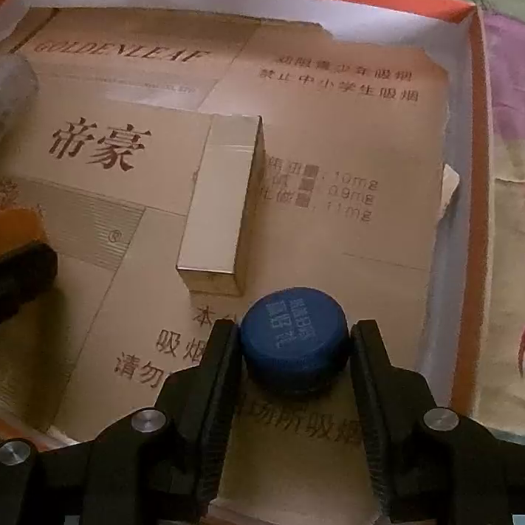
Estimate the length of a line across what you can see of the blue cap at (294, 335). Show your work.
Physical span ≈ 2.9 cm
Edges: (285, 290), (306, 395)
Span in the image = √((306 - 285)² + (395 - 290)²) = 107 px
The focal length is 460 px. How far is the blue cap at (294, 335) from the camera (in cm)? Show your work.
Depth = focal length × physical span / span in the image = 460 × 2.9 / 107 = 12.5 cm
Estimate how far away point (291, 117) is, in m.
0.18
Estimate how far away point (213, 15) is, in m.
0.24
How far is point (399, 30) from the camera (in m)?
0.21
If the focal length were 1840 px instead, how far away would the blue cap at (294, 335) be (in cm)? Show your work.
Depth = focal length × physical span / span in the image = 1840 × 2.9 / 107 = 49.9 cm
